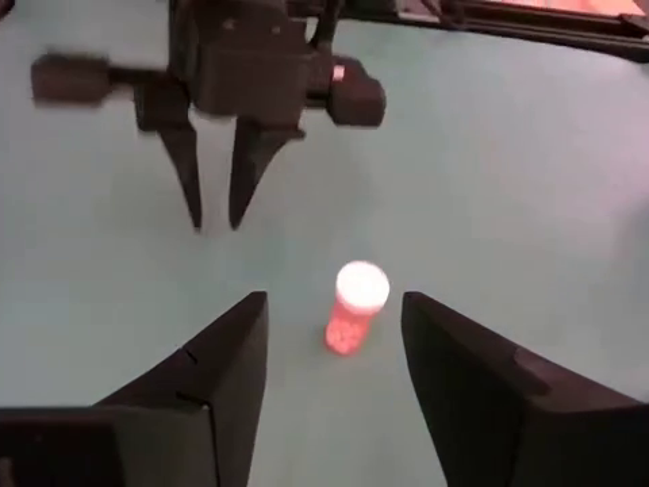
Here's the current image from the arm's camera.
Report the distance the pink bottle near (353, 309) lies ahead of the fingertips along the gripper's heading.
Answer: 8.7 centimetres
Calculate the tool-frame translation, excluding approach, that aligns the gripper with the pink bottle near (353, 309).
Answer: 1.2 centimetres to the right / 4.5 centimetres down
